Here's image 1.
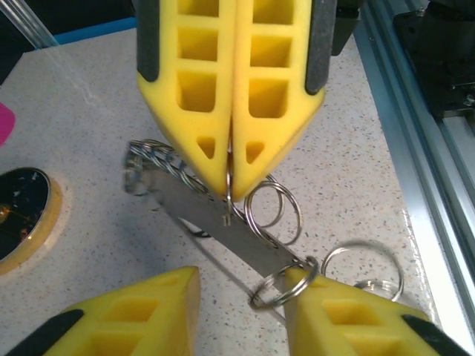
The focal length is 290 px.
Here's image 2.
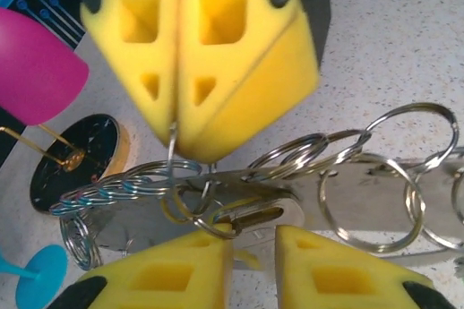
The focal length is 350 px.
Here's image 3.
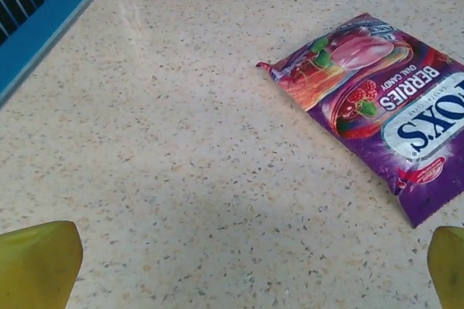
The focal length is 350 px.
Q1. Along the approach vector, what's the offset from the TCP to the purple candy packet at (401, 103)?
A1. 15.1 centimetres

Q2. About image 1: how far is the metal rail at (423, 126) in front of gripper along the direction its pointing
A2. 25.3 centimetres

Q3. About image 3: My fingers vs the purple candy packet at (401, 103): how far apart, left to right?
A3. right 10.1 centimetres

